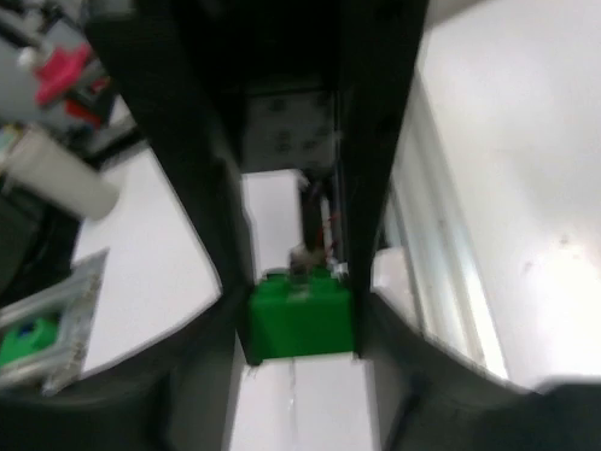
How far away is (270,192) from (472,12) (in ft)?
1.248

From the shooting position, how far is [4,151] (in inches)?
31.16

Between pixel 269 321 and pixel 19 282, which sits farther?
pixel 19 282

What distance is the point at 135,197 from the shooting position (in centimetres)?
86.7

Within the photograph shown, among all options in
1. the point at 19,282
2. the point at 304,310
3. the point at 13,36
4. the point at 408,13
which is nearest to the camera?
the point at 408,13

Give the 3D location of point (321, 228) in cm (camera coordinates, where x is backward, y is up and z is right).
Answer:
(-59.9, -0.4, 2.7)

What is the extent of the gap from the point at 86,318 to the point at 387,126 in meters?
0.744

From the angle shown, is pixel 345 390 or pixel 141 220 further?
pixel 141 220

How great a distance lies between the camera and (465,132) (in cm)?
55.6

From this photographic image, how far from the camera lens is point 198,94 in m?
0.128

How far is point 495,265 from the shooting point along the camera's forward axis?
45.3 centimetres

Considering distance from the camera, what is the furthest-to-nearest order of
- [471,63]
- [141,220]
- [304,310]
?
[141,220] > [471,63] > [304,310]

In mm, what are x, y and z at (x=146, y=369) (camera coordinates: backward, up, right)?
(-83, -25, -27)

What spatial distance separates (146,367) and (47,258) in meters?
2.518

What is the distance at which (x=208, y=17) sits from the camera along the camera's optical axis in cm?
13.0

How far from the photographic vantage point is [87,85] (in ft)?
4.177

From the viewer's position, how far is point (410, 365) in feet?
0.275

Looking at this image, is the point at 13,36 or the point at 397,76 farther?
the point at 13,36

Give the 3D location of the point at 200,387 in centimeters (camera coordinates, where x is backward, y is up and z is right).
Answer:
(-9.0, -3.1, -1.9)

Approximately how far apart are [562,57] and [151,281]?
0.625m

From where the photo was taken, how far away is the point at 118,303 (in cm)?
73.5

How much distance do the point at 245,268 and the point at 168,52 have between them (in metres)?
0.069

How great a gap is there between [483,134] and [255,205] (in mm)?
323
